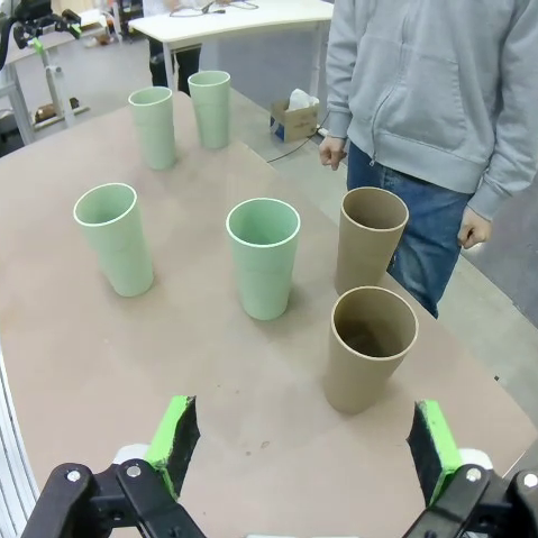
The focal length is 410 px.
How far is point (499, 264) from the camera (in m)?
1.676
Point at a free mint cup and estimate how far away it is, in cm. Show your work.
Position in the image: (263, 225)
Edges: (232, 254), (293, 263)
Size in pixels = √((293 − 232)² + (263 − 254)²) = 62 px
Actual size ≈ 7.5 cm
Distance from the camera = focal length × actual size ÷ size in pixels = 410 × 7.5 ÷ 62 = 49.6 cm
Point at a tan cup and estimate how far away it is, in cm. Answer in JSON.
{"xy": [375, 328], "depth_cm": 45.2}
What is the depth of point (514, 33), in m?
0.473
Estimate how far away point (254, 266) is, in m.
0.488
